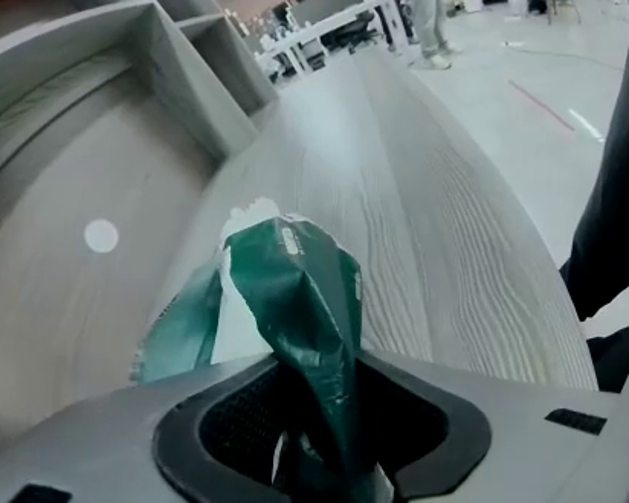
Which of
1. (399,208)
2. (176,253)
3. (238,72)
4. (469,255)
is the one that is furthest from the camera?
(238,72)

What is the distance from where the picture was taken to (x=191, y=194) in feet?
1.412

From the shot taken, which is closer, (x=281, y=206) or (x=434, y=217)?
(x=434, y=217)

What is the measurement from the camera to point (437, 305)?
0.135 meters

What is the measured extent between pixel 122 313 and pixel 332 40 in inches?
137.31

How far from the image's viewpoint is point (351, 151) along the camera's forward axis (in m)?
0.267

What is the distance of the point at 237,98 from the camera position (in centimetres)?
58.2

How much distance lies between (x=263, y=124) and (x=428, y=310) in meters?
0.540

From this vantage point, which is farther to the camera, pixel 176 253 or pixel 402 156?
pixel 176 253

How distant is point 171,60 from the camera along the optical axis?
300 mm

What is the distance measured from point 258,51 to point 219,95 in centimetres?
248.1

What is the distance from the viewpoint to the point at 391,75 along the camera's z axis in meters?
0.341

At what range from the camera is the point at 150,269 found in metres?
0.326

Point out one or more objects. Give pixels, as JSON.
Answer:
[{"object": "pack", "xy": [301, 291]}]

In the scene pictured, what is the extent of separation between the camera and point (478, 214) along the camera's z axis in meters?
0.149

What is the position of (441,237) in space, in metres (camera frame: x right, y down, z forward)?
(0.093, -0.010, 0.156)

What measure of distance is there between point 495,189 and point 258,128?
50.9 cm

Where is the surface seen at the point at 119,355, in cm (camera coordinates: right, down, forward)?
(-27.1, 15.0, 25.2)
